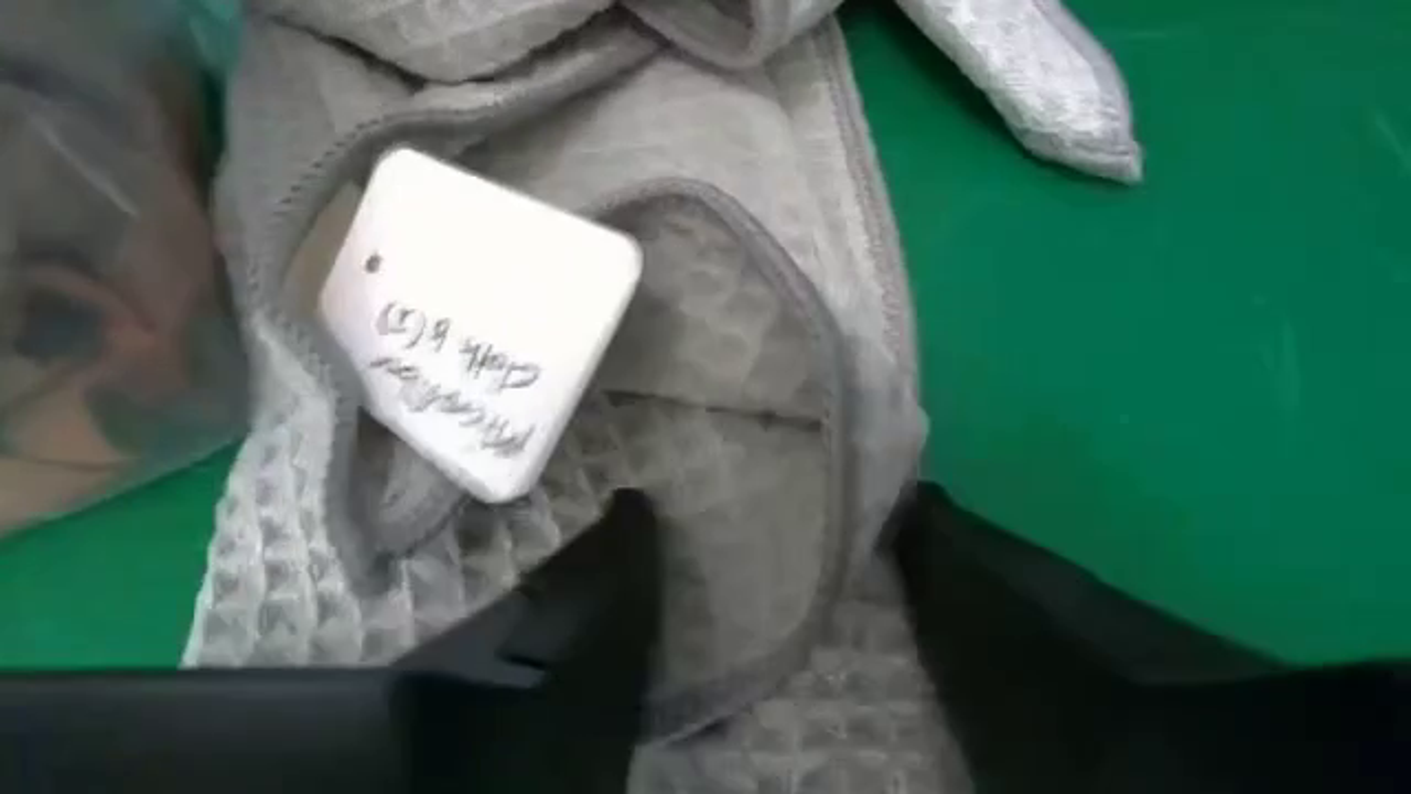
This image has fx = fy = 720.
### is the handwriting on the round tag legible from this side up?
Tag's squarish, not round; writing looks upside down.

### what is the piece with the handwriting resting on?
It's resting on the bunched-up gray waffle-textured fabric.

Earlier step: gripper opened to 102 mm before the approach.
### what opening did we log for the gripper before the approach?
102 mm

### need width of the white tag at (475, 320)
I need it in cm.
4.0

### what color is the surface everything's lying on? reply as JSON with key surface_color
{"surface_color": "green"}

